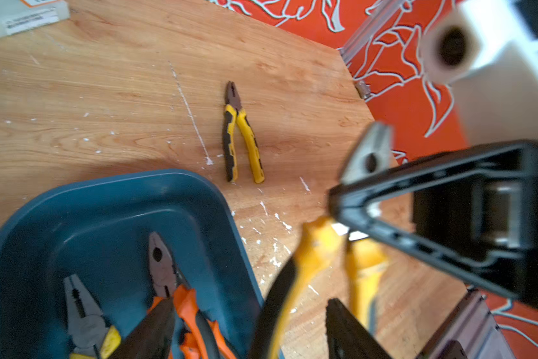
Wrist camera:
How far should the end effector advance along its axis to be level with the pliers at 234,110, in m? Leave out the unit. 0.300
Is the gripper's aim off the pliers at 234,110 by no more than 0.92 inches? no
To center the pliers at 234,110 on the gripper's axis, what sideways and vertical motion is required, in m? left 0.019 / up 0.032
